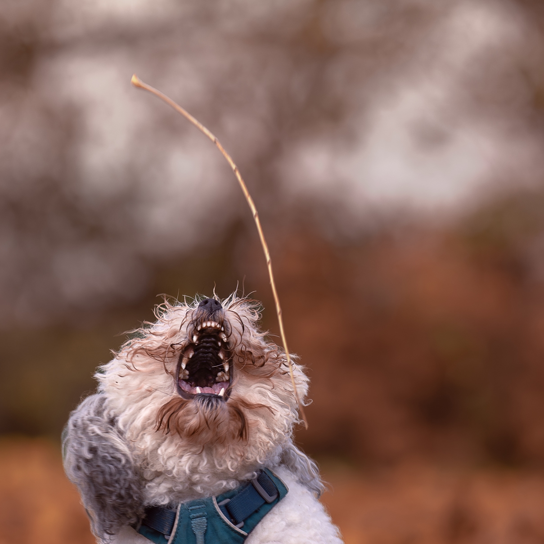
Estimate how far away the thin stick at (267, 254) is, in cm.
320.4
